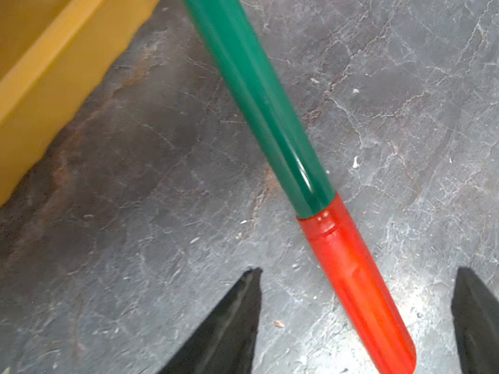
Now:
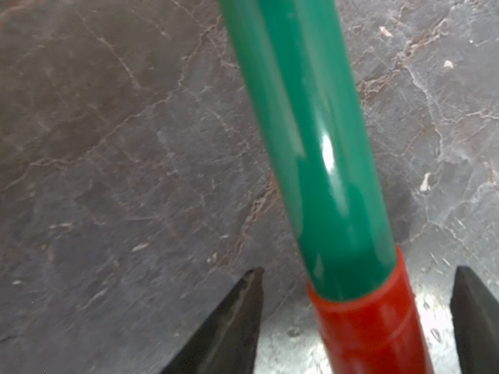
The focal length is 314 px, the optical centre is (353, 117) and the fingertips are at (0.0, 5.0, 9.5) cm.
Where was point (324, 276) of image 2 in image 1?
[303, 207]
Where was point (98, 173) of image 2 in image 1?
[161, 203]
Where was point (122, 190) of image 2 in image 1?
[177, 210]
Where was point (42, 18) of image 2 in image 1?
[107, 121]
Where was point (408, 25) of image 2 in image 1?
[327, 73]
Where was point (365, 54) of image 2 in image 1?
[305, 96]
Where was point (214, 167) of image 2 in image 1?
[229, 183]
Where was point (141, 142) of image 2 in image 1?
[183, 179]
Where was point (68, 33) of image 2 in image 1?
[124, 126]
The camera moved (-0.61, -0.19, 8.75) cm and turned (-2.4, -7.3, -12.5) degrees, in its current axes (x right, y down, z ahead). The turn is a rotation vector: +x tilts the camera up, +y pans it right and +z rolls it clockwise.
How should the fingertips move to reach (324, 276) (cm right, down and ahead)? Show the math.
In image 1: (303, 207)
Lens distortion: small
With the camera's turn undone = (303, 207) rotated by (2.4, 7.3, 12.5) degrees = (327, 183)
Parallax in y = 183 − 276 = -93 px
Pixels from centre = 183 − 117 = 66 px
Depth = (focal length × move down − pixels from centre × move ahead) ÷ parallax = (314 × (-0.19) − 66 × 8.75) ÷ (-93) = (-59.66 − 577.5) ÷ (-93) = -637.16 ÷ (-93) = 6.9 cm
Right of the camera ≈ -0.6 cm
Down from the camera ≈ 3.3 cm
Offset = (right, down, depth) − fingertips = (-0.6, 3.3, 6.9) − (0.0, 5.0, 9.5) = (-0.6, -1.7, -2.6) cm
Between the fingers? no
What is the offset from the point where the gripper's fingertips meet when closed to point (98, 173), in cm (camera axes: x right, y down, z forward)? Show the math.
In image 1: (161, 203)
Lens distortion: small
With the camera's turn undone = (161, 203) rotated by (2.4, 7.3, 12.5) degrees = (202, 148)
Parallax in x = 202 − 98 = 104 px
Pixels from centre = 202 − 353 = -151 px
Depth = (focal length × move right − pixels from centre × move ahead) ÷ parallax = (314 × (-0.61) − (-151) × 8.75) ÷ 104 = (-191.54 − (-1321.25)) ÷ 104 = 1129.71 ÷ 104 = 10.9 cm
Right of the camera ≈ -8.9 cm
Down from the camera ≈ 1.8 cm
Offset = (right, down, depth) − fingertips = (-8.9, 1.8, 10.9) − (0.0, 5.0, 9.5) = (-8.9, -3.2, 1.4) cm
Between the fingers? no
